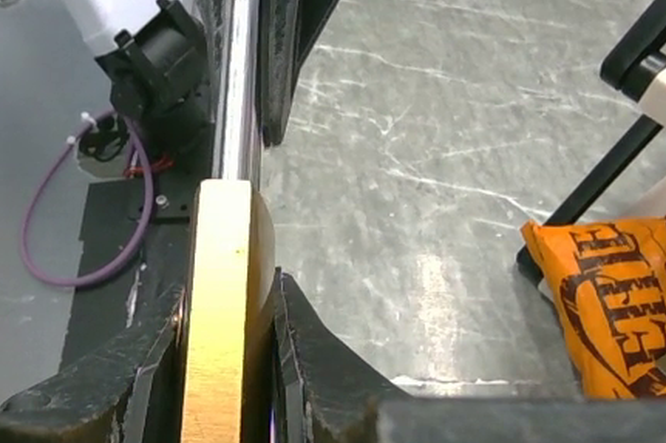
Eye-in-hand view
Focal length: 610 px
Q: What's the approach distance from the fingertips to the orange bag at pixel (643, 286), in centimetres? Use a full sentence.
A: In the pointing direction, the distance still to close between the jaws and the orange bag at pixel (643, 286) is 13.8 centimetres.
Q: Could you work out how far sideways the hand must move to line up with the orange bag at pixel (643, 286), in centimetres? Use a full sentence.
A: Seen from the wrist camera, the orange bag at pixel (643, 286) is offset from the fingertips by 26.1 centimetres to the right.
